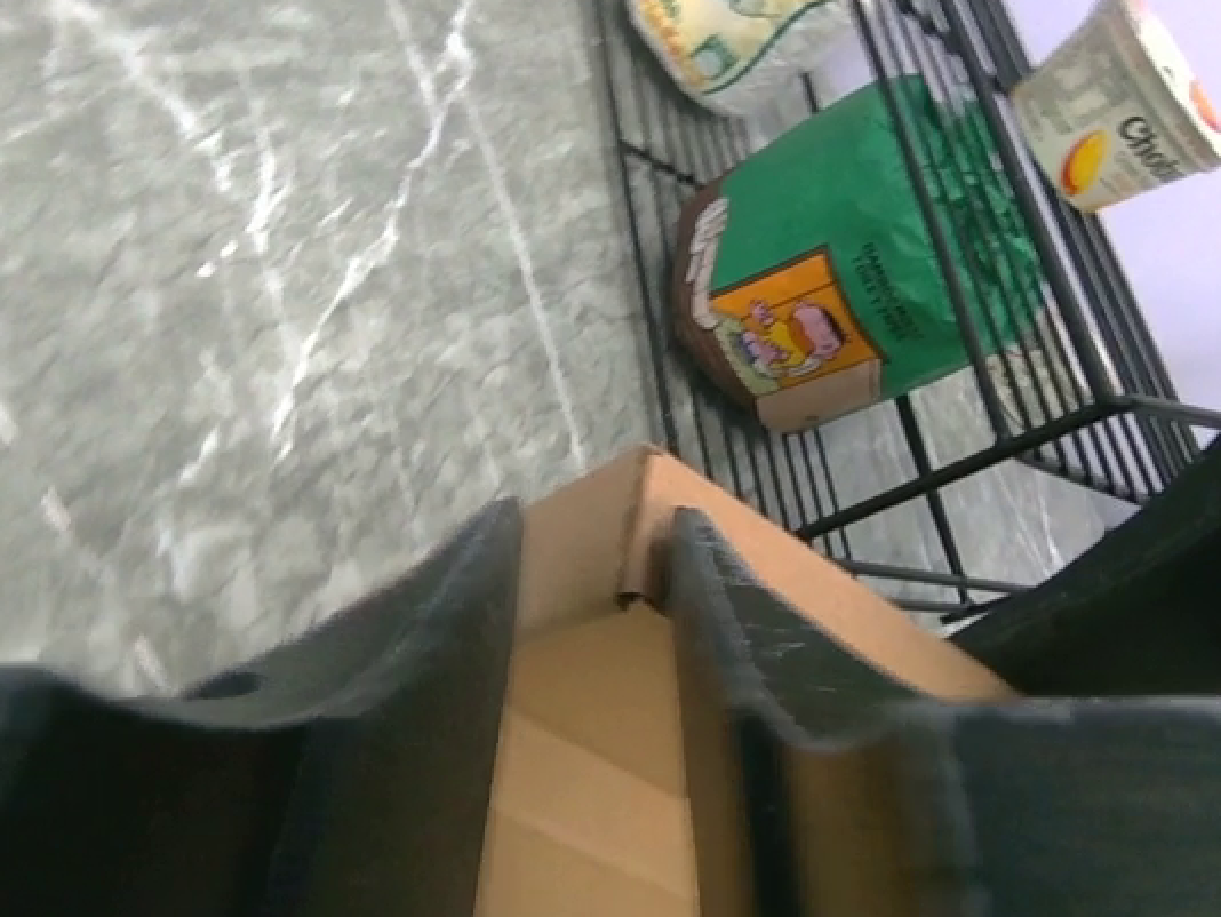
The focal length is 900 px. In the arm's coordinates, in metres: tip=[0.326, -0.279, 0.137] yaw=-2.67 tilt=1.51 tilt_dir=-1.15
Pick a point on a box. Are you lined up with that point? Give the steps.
Box: pixel (588, 872)
Where the gripper would land if lowered vertically: (592, 526)
Offset right in the picture ≈ 0.061 m
Offset up in the picture ≈ -0.038 m
Picture right, in the arm's axes = (cos(yaw), sin(yaw)) = (cos(-2.67), sin(-2.67)) = (-0.891, -0.454)
Picture up, in the arm's axes = (-sin(yaw), cos(yaw)) = (0.454, -0.891)
Move = offset right × picture right + offset up × picture up = 0.061 × (-0.891, -0.454) + (-0.038) × (0.454, -0.891) = (-0.072, 0.006) m
Target = tip + move = (0.326, -0.279) + (-0.072, 0.006) = (0.254, -0.273) m
Length of the move = √((-0.072)² + 0.006²) = 0.072 m
Lined up (within 0.02 m)? 0.072 ≥ 0.02, so no
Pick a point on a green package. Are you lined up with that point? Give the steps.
Green package: pixel (810, 300)
Where the gripper would land if lowered vertically: (592, 526)
Offset right in the picture ≈ 0.127 m
Offset up in the picture ≈ 0.156 m
Picture right, in the arm's axes = (cos(yaw), sin(yaw)) = (cos(-2.67), sin(-2.67)) = (-0.891, -0.454)
Picture up, in the arm's axes = (-sin(yaw), cos(yaw)) = (0.454, -0.891)
Move = offset right × picture right + offset up × picture up = 0.127 × (-0.891, -0.454) + 0.156 × (0.454, -0.891) = (-0.042, -0.197) m
Target = tip + move = (0.326, -0.279) + (-0.042, -0.197) = (0.284, -0.476) m
Length of the move = √((-0.042)² + (-0.197)²) = 0.201 m
Lined up (within 0.02 m)? 0.201 ≥ 0.02, so no
